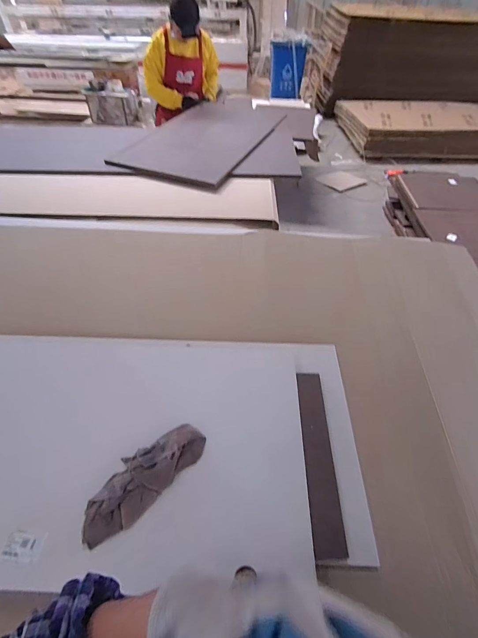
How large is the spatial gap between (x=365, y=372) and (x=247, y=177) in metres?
0.984

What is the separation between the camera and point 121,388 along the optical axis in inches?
28.09

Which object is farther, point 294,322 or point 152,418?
point 294,322

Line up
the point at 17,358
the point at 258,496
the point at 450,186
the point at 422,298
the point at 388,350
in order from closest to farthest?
the point at 258,496 → the point at 17,358 → the point at 388,350 → the point at 422,298 → the point at 450,186

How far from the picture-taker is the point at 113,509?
50.3 centimetres

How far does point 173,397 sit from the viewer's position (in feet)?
2.343

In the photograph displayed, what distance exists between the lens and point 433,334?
2.567 feet

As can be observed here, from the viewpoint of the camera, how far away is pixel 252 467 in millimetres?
587

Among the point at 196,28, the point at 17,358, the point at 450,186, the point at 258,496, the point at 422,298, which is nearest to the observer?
the point at 258,496

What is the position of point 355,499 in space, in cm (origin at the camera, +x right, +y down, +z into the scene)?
(19.9, 30.9, 55.9)

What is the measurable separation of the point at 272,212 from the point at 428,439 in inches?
35.64

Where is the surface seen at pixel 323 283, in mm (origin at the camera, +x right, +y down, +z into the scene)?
(216, -90, 842)

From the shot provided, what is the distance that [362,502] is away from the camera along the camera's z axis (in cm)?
55.9

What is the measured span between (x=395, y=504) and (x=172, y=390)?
0.486 meters

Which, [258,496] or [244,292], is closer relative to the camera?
[258,496]

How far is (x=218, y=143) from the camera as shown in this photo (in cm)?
190.0

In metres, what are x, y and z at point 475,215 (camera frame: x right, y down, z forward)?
(1.361, -0.595, 1.881)

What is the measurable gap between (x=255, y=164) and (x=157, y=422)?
1.219 meters

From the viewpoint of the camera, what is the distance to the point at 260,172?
144.5 centimetres

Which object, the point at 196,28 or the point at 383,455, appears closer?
the point at 383,455

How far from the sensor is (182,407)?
0.705 metres

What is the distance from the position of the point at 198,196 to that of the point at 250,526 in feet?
3.853

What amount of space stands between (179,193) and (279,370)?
3.172ft
